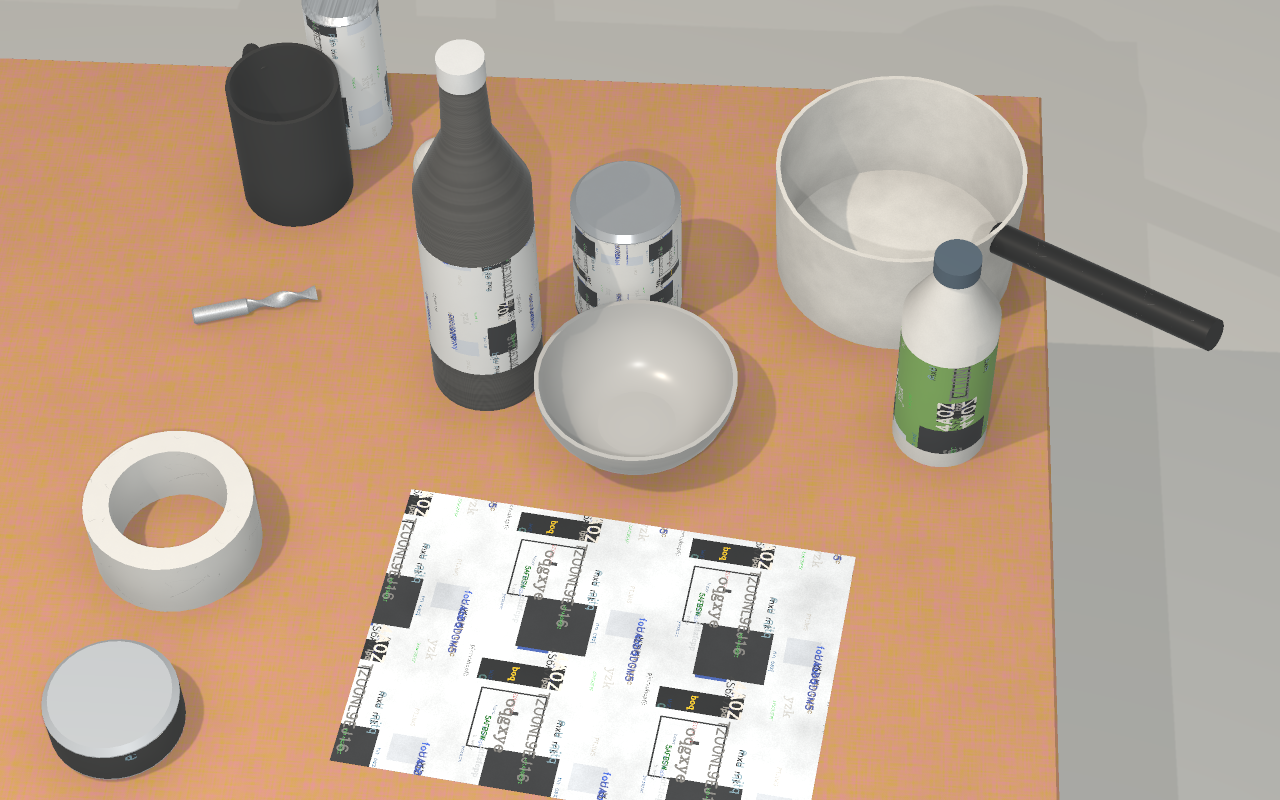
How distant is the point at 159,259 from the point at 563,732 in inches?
19.16

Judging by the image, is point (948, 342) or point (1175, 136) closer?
point (948, 342)

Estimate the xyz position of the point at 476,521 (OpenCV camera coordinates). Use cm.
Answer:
(-10.7, 8.0, 186.5)

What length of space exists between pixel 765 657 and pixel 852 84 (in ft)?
1.391

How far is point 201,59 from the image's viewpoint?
311.6 centimetres

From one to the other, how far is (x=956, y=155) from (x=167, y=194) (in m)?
0.566

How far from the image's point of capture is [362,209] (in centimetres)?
203.3

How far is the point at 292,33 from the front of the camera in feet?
10.296

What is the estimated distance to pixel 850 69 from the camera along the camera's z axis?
10.142 feet

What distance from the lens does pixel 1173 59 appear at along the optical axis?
121.77 inches

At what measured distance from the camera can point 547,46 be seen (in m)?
3.120

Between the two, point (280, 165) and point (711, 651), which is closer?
point (711, 651)

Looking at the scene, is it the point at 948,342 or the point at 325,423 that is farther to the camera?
the point at 325,423

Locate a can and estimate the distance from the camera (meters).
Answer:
(626, 236), 1.869 meters

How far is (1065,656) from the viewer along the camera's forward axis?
2630 millimetres

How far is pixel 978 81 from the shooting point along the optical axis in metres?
3.077

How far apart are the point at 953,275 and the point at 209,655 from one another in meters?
0.527

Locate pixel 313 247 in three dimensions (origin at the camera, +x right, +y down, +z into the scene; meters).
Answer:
(-0.231, -0.108, 2.011)
